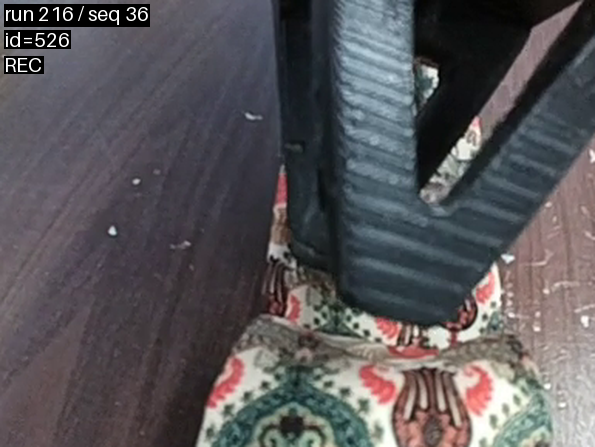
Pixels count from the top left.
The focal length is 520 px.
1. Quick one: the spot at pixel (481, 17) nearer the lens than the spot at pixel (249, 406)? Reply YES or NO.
NO
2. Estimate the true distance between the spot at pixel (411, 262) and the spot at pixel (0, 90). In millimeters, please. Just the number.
236
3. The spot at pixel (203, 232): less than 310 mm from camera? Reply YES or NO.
YES
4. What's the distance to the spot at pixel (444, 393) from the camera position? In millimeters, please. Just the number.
65
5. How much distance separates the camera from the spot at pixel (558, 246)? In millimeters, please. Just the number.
142
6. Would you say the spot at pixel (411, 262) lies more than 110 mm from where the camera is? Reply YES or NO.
NO
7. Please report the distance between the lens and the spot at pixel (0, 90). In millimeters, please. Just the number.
221
